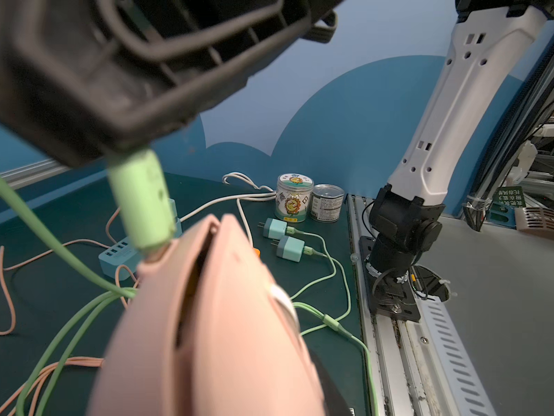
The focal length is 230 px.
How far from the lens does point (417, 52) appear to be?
57.6cm

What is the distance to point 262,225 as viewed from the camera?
51.3 centimetres

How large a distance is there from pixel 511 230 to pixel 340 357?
641 millimetres

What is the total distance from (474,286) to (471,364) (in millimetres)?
177

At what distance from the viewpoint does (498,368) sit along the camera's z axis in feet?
1.041

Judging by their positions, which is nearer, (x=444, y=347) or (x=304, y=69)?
(x=444, y=347)

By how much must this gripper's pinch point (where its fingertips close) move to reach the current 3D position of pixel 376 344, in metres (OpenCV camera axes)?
(0.146, 0.119, 0.236)

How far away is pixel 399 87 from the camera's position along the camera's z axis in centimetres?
60.5

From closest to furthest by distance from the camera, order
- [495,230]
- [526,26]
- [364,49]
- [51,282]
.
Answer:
[526,26], [51,282], [364,49], [495,230]

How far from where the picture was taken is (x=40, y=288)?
295 millimetres

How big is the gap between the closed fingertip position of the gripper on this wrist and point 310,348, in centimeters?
23.9

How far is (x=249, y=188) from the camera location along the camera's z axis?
26.76 inches

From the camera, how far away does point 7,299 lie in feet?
0.878

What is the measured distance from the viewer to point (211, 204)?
563 millimetres

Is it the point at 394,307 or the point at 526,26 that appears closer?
the point at 526,26

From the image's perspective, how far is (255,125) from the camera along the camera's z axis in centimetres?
66.3

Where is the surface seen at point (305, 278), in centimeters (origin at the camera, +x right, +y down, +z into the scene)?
(4.6, 11.4, 39.7)

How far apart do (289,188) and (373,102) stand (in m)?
0.306

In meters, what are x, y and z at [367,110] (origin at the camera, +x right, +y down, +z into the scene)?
(0.220, -0.224, 0.629)

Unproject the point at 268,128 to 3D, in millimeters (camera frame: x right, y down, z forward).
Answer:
(-28, -202, 664)

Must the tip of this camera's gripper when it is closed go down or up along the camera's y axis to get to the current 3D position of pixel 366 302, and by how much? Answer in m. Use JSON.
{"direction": "down", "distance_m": 0.084}

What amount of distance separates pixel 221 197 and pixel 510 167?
2.179 feet

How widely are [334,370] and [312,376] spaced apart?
0.262 metres

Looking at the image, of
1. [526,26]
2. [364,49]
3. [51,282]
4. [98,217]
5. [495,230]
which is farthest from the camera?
[495,230]

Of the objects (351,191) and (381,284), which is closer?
(381,284)

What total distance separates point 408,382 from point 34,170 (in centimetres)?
72.2

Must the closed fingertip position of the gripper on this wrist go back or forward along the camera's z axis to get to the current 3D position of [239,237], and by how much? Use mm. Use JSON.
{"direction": "back", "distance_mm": 24}
